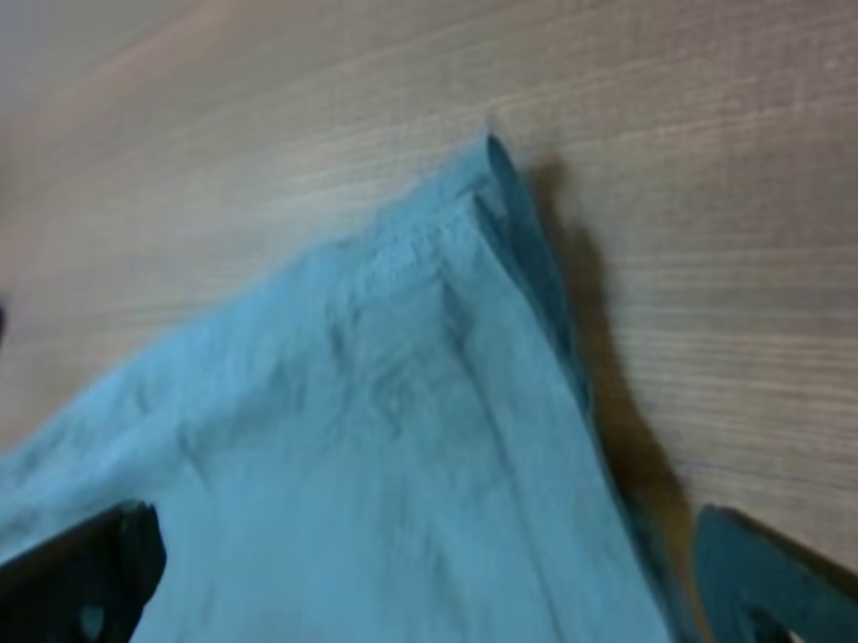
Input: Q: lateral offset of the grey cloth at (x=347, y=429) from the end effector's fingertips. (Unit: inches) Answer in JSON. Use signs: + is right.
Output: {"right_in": -1.3}
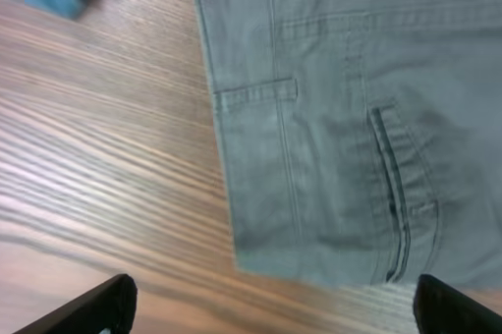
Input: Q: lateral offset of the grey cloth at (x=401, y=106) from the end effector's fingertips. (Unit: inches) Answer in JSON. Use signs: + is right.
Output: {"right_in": 3.5}
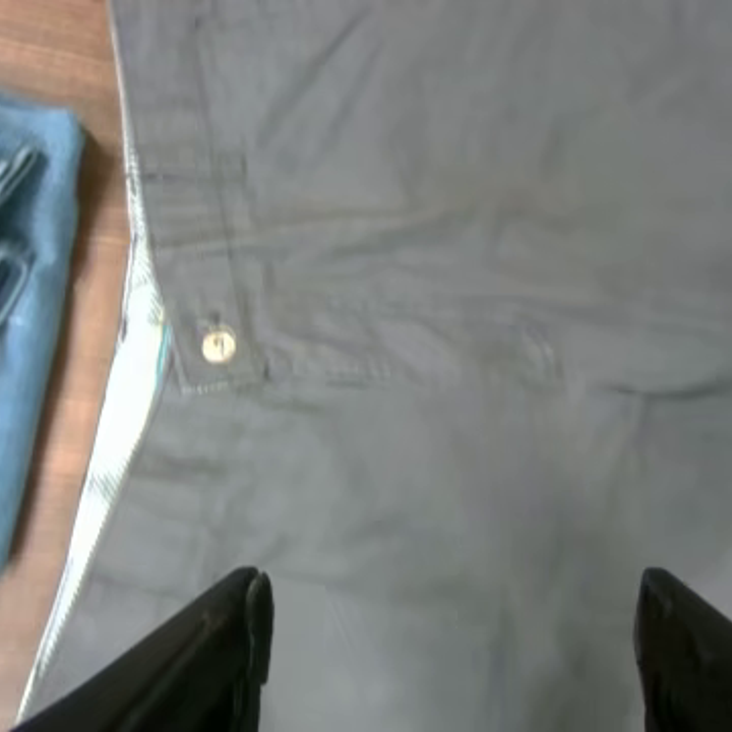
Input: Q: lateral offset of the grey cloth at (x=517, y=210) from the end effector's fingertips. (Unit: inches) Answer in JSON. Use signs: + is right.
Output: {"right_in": 1.4}
